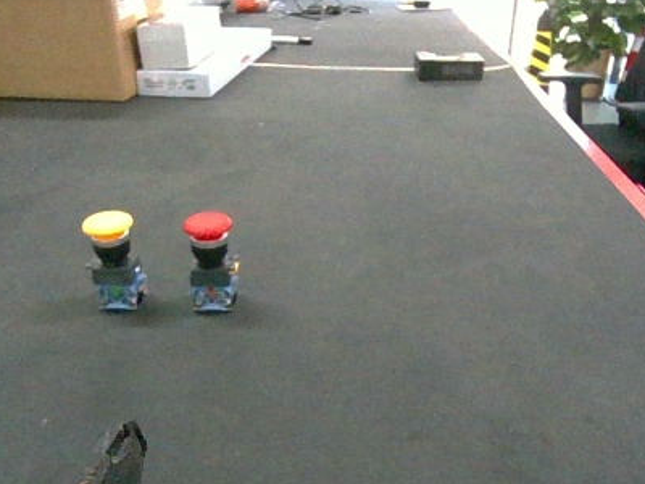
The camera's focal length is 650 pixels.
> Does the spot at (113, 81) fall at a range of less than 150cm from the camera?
Yes.
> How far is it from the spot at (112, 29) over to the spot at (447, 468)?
1003mm.
